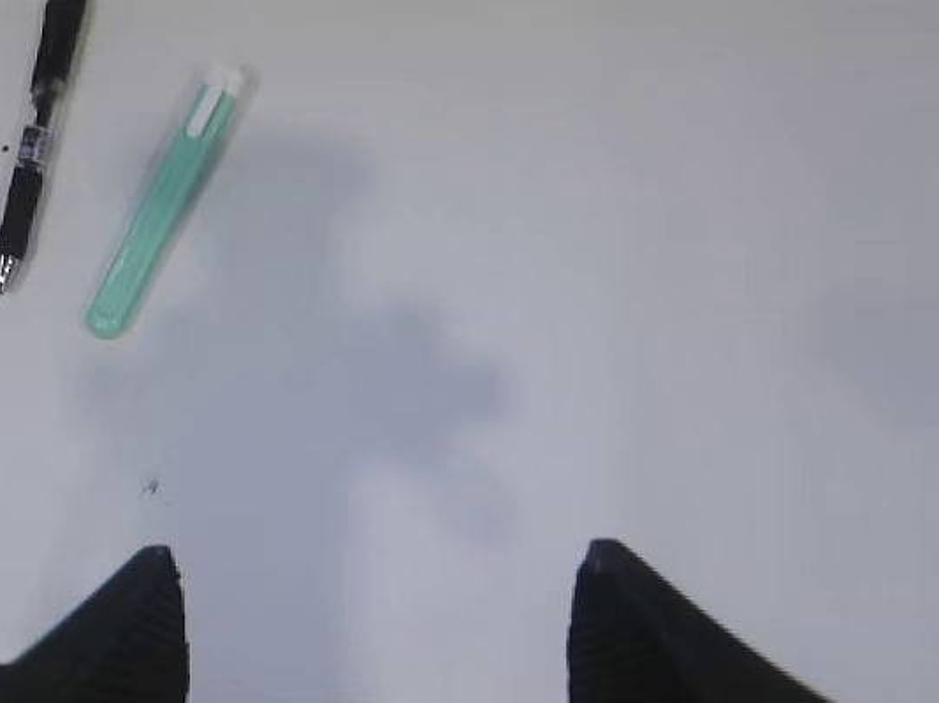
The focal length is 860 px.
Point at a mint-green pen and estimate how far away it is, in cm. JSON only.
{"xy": [171, 192], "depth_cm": 35.7}
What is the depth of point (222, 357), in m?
0.357
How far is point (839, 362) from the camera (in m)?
0.346
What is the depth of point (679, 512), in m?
0.341
